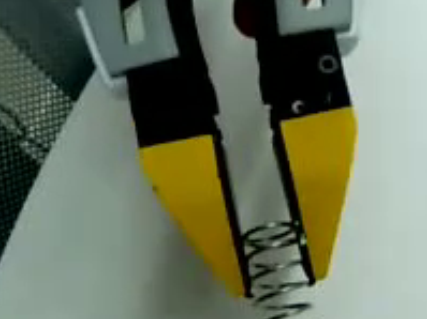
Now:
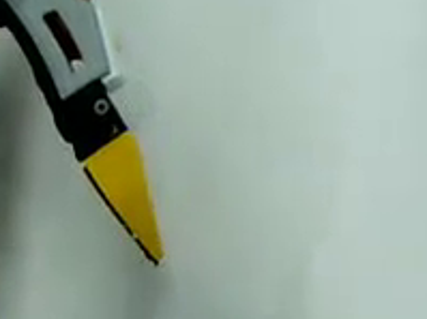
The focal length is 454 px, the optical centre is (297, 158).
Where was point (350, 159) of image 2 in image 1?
out of view
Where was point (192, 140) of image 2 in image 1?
[405, 88]
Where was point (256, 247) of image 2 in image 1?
out of view
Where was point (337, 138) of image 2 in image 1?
out of view
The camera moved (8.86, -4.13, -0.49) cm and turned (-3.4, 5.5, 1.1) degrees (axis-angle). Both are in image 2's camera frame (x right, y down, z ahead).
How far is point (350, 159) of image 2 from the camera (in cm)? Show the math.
In image 1: out of view, so can't triangulate
Depth ~ 23.9 cm
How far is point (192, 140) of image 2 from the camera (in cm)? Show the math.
In image 1: (405, 88)
Lens distortion: small
Without the rotation = (405, 88) rotated by (3.4, -5.5, -1.1) degrees = (359, 60)
Shift in x = 359 - 192 = 167 px
Pixels from centre = 359 - 297 = 62 px
Depth = (focal length * move right - pixels from centre * move ahead) / shift = (454 * 8.86 - 62 * (-0.49)) / 167 = (4022.44 - (-30.38)) / 167 = 4052.82 / 167 = 24.3 cm
